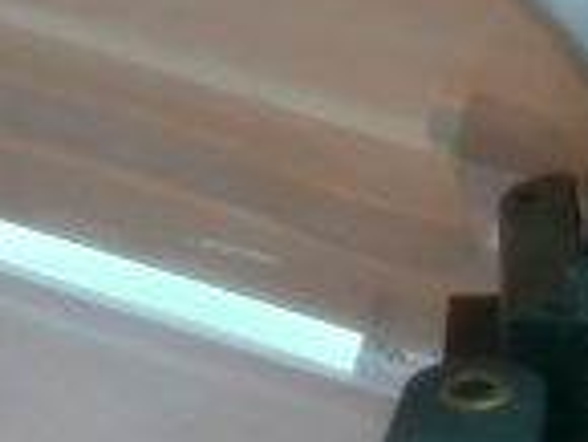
Depth to the spot at (557, 152), please.
The spot at (557, 152) lies at roughly 5.4 inches from the camera.

The spot at (322, 391) — depth?
In this image, the depth of the spot at (322, 391) is roughly 8.4 inches.

Estimate the camera's range to the spot at (135, 131).
Relative to the camera, the spot at (135, 131) sits at a depth of 7.8 inches.

Between the spot at (135, 131) and the spot at (395, 156), what's the distance?
The 3D distance between the spot at (135, 131) and the spot at (395, 156) comes to 2.3 inches.

Find the distance between the spot at (395, 18) and the camera.
The camera's distance to the spot at (395, 18) comes out to 6.0 inches.

